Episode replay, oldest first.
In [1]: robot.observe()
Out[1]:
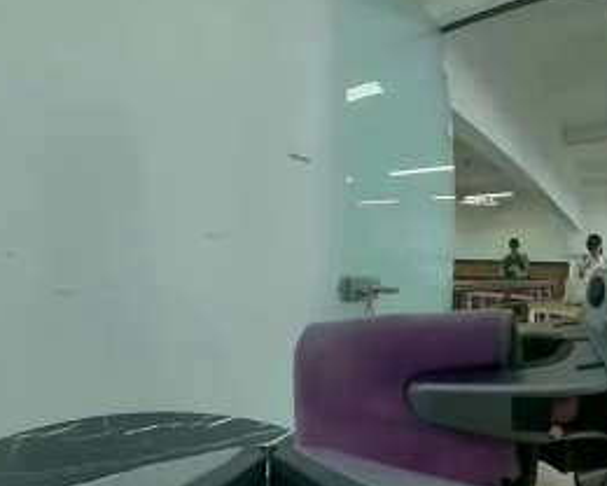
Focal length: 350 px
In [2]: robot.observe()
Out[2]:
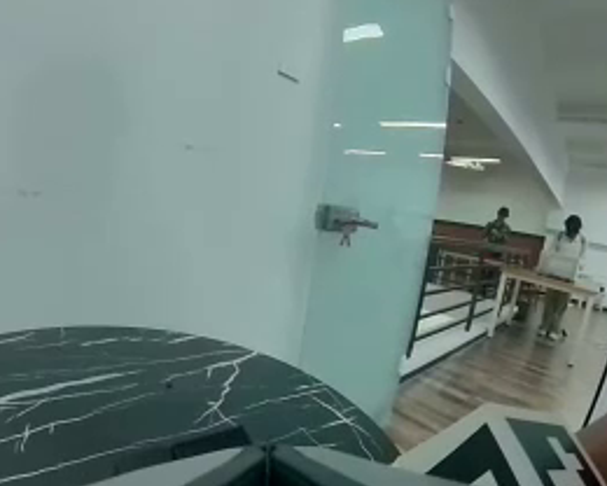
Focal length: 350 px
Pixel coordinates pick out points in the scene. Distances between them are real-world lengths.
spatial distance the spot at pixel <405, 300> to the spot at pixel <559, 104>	4.12 m.
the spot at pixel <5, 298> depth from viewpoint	0.56 m.
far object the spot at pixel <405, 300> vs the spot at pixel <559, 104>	The spot at pixel <559, 104>.
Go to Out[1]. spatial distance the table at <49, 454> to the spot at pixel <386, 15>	1.89 m.
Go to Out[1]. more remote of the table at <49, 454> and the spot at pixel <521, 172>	The spot at pixel <521, 172>.
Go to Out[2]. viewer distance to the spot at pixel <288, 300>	1.11 m.
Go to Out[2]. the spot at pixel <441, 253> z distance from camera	4.05 m.
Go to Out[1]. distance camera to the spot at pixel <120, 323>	0.72 m.
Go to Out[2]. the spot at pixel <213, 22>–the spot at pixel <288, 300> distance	0.82 m.
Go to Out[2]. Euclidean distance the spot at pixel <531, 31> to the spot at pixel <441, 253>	2.45 m.
